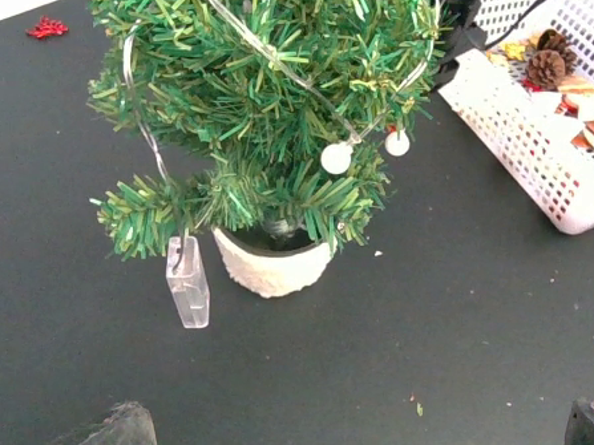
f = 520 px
Q1. Estimate the distance between the camera and the white ball seen at (336, 156).
A1. 26.6 cm.

Q2. What's the pine cone seen at (546, 68)'s width?
A2. 4.4 cm.

